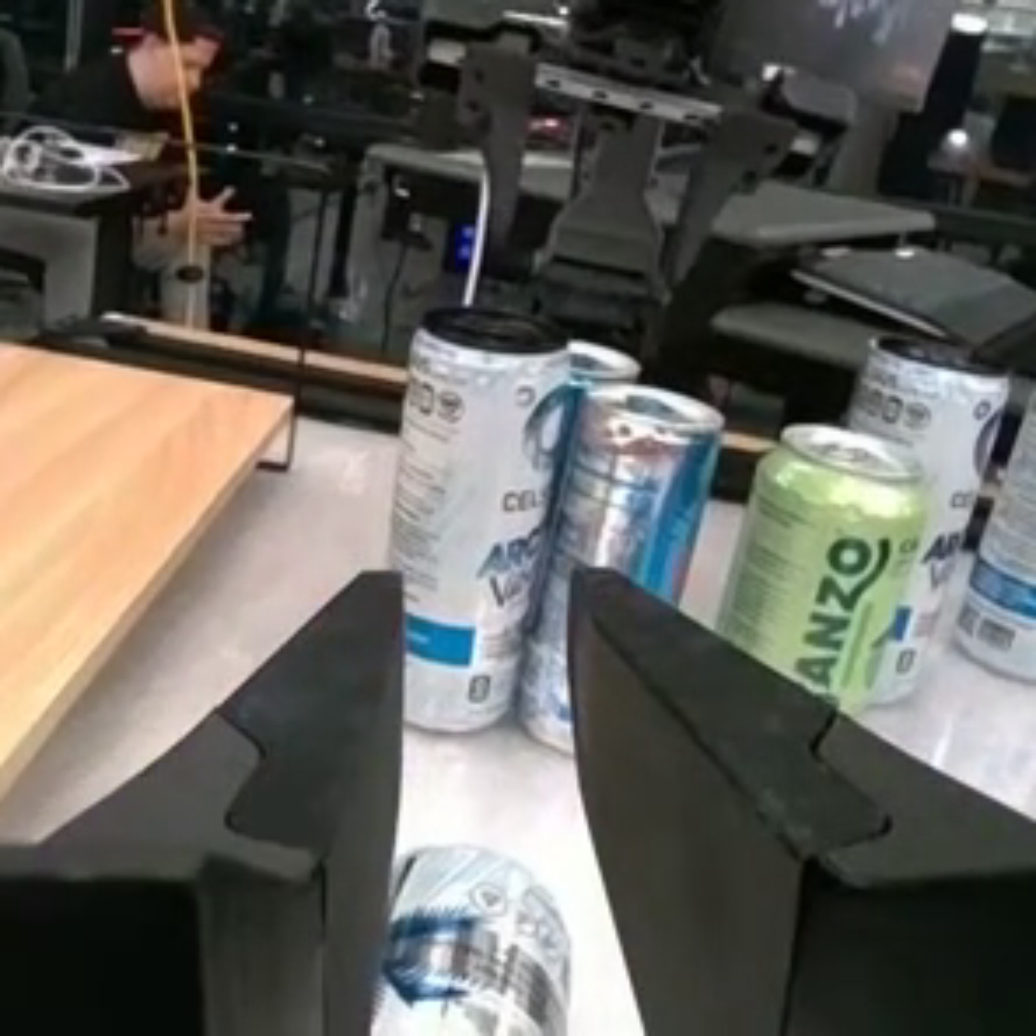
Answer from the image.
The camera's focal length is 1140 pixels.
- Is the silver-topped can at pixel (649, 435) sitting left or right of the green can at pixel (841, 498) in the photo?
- Left
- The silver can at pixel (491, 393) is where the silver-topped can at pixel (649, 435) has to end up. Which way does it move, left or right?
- Left
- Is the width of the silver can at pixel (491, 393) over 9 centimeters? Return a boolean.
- False
